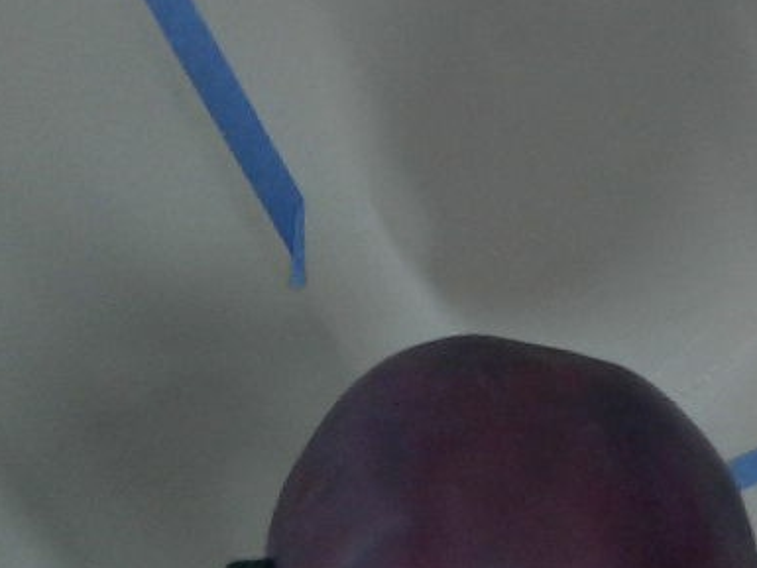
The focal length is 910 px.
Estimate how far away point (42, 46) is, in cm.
21.4
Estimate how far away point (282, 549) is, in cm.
14.8
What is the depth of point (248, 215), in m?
0.224
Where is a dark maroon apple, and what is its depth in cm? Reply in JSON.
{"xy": [512, 541], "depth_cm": 13.0}
